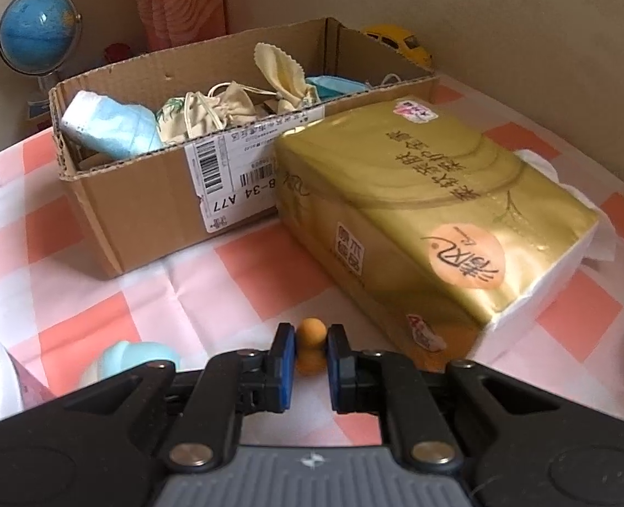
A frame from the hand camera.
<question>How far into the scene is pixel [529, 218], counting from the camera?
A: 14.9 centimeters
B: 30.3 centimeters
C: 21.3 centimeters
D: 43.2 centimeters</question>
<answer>A: 14.9 centimeters</answer>
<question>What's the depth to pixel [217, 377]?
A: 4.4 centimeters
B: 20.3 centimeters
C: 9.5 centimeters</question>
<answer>C: 9.5 centimeters</answer>
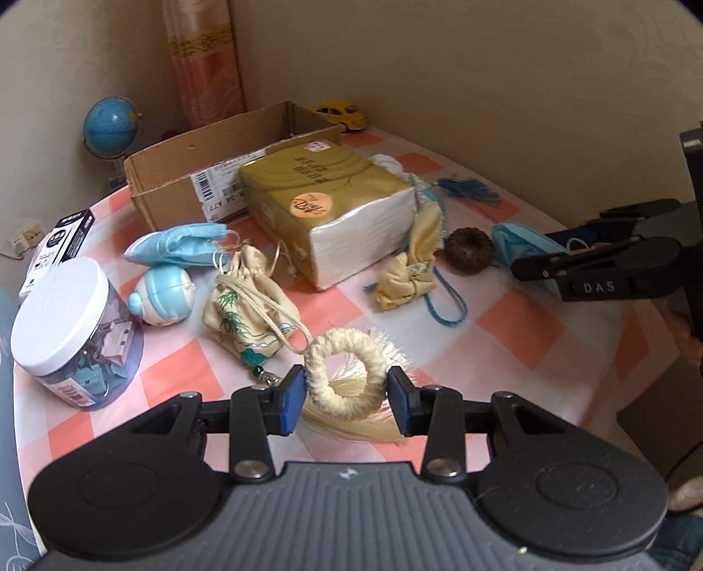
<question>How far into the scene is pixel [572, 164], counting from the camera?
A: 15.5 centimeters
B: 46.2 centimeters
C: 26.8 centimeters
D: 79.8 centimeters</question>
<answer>C: 26.8 centimeters</answer>
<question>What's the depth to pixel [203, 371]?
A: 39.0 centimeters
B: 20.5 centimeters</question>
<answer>B: 20.5 centimeters</answer>
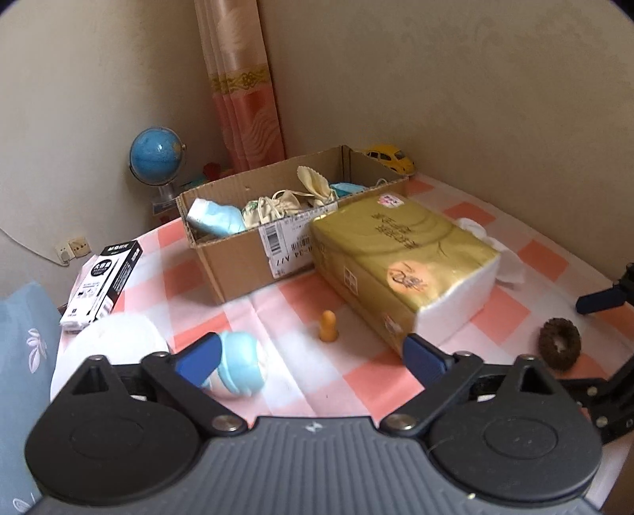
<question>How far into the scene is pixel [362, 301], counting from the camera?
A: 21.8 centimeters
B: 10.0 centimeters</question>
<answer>A: 21.8 centimeters</answer>
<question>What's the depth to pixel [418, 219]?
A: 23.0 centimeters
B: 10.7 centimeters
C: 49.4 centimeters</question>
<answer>A: 23.0 centimeters</answer>
